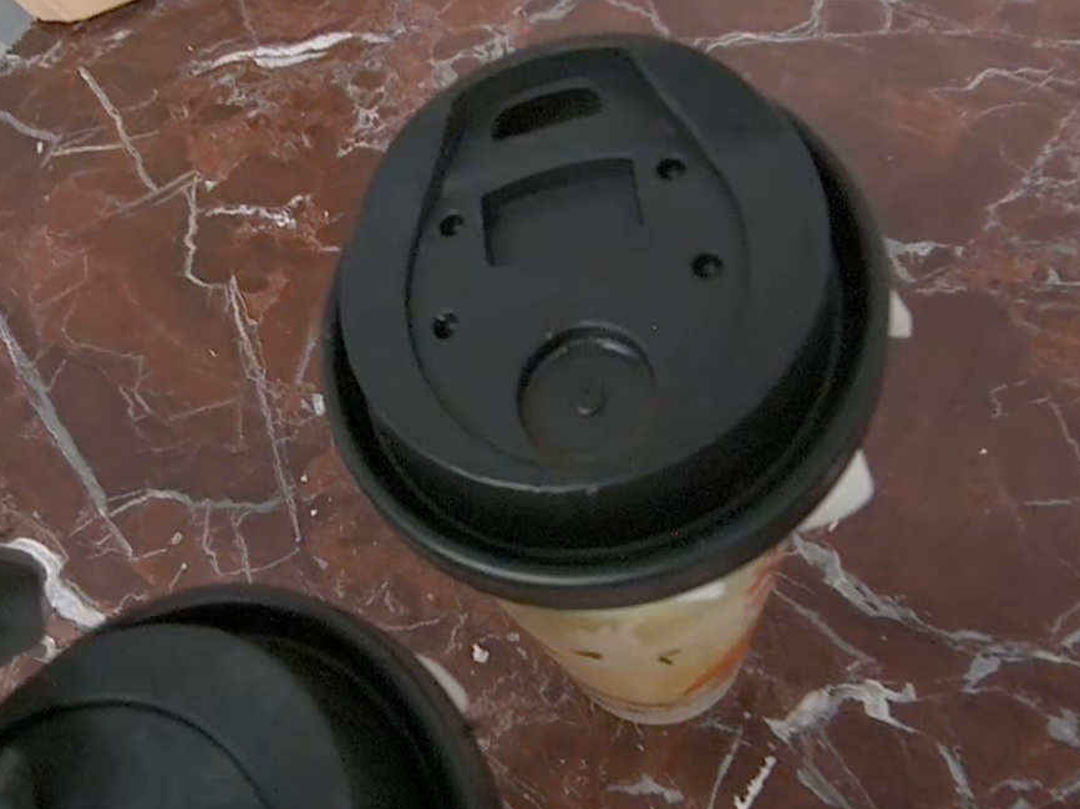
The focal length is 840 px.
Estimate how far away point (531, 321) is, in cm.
12.2
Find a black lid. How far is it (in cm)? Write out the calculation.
Pixel: (607, 300)
Endpoints: (509, 596), (710, 58)
Apparent span = √((710 − 509)² + (596 − 58)²) = 574 px
True span ≈ 8.0 cm
Depth = focal length × true span / apparent span = 840 × 8.0 / 574 = 11.7 cm
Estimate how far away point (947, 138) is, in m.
0.331
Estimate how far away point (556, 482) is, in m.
0.110
